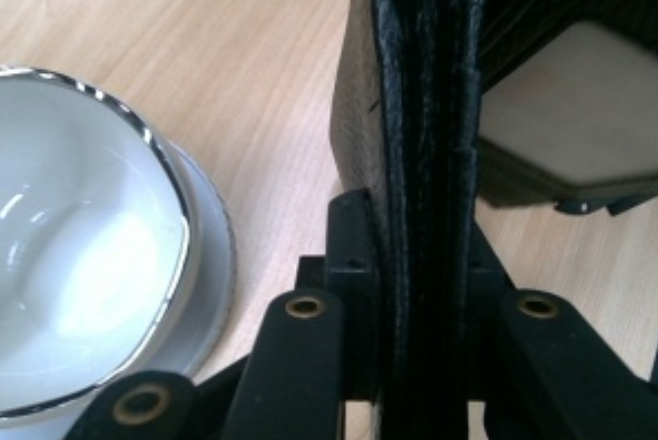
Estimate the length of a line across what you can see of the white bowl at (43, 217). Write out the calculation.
True size ≈ 12.6 cm
Edge pixels: (51, 72), (51, 412)
Apparent size = 412 − 72 = 340 px
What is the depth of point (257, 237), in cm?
26.9
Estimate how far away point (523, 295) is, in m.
0.076
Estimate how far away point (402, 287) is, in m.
0.077
